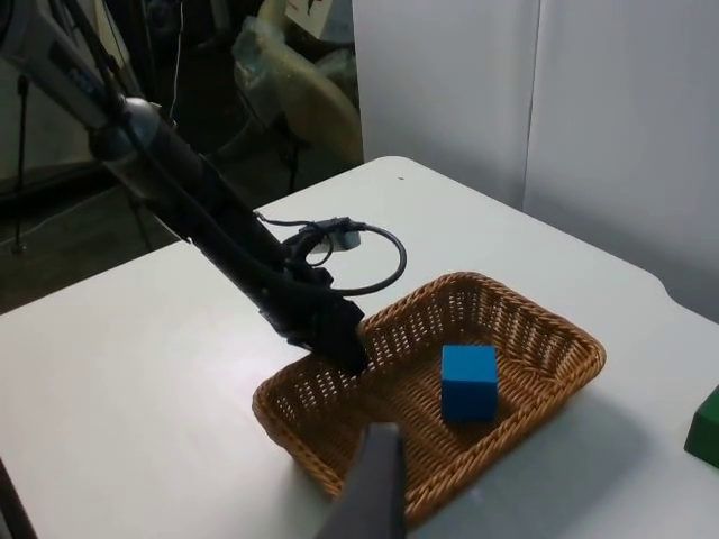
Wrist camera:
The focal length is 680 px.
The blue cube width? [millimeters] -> 50
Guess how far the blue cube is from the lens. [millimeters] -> 619
